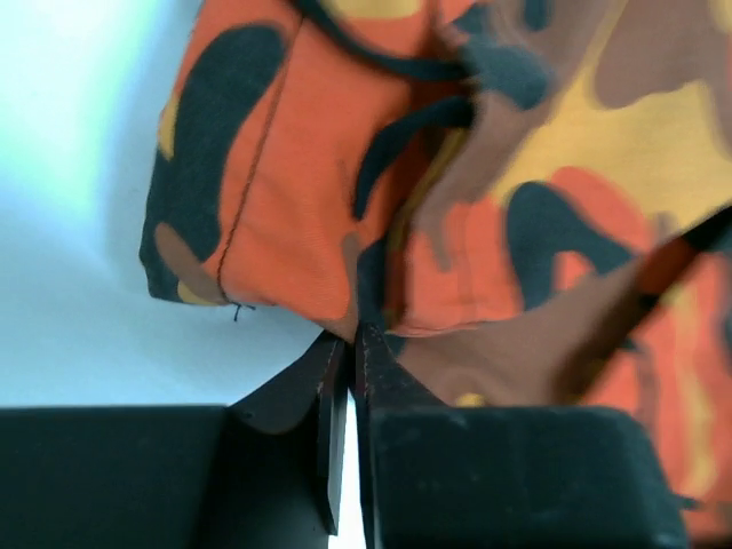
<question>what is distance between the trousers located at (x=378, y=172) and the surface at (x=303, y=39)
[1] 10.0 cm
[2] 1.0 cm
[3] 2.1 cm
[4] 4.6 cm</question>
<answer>4</answer>
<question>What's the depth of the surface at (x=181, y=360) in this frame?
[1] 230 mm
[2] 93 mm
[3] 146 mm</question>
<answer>3</answer>
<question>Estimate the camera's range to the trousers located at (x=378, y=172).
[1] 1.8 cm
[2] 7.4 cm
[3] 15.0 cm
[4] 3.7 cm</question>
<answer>3</answer>
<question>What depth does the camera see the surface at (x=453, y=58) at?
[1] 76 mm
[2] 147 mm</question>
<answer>2</answer>
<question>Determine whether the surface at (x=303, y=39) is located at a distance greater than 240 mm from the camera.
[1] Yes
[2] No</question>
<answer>2</answer>
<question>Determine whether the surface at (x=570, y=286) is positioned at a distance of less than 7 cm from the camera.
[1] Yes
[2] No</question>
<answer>2</answer>
